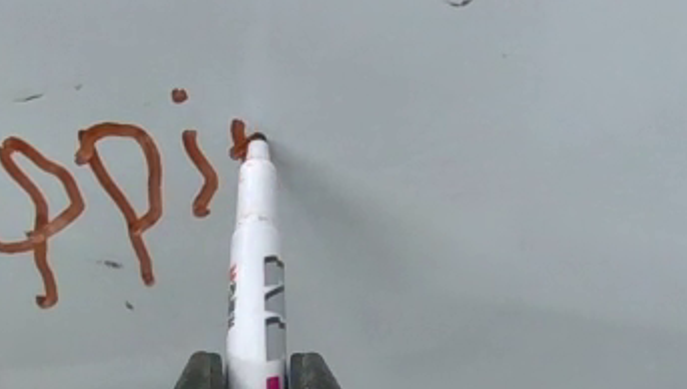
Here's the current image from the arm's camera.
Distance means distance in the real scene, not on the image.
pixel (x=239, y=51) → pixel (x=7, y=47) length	5cm.
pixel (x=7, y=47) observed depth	18cm.
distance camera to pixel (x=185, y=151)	20cm.
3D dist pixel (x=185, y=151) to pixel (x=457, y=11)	7cm.
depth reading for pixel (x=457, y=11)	18cm.
